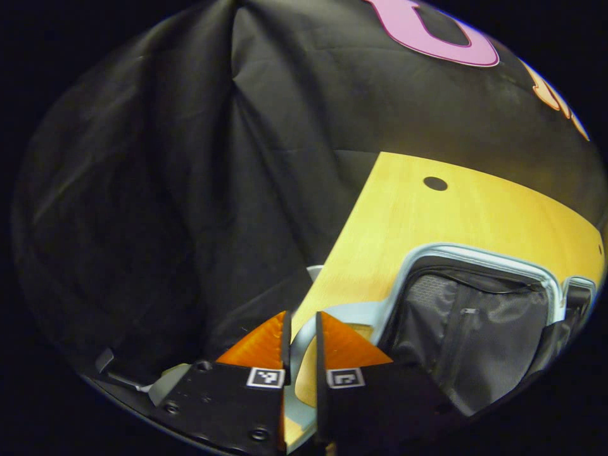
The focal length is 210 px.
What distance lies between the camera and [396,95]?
1.015ft

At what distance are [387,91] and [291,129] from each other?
0.945ft

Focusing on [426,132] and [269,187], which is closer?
[426,132]

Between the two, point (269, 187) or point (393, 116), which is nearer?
point (393, 116)

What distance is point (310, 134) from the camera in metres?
0.498

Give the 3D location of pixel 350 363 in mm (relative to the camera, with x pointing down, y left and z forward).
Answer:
(59, -18, 60)

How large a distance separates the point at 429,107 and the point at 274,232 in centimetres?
59.2

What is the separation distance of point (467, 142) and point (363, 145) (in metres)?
0.267

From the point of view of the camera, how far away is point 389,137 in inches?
15.89

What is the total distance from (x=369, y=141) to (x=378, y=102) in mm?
121

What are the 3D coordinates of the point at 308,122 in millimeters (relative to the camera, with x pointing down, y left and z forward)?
(-317, -10, 469)

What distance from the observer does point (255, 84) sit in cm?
42.3

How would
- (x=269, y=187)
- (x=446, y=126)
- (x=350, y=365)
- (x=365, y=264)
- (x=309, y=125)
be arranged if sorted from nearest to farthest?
1. (x=350, y=365)
2. (x=365, y=264)
3. (x=446, y=126)
4. (x=309, y=125)
5. (x=269, y=187)

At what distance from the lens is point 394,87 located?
0.294 metres

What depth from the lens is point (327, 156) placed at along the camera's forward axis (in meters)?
0.533

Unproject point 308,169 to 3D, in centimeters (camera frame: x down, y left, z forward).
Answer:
(-20.1, -1.2, 58.9)

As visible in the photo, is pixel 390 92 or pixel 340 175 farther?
pixel 340 175

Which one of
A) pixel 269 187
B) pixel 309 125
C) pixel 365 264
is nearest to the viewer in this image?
pixel 365 264

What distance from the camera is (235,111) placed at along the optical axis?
48.8 cm

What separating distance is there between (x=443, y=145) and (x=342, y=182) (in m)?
0.320

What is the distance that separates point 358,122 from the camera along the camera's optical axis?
1.348 feet

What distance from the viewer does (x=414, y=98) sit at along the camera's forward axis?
29.4 centimetres

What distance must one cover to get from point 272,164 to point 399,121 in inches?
15.59
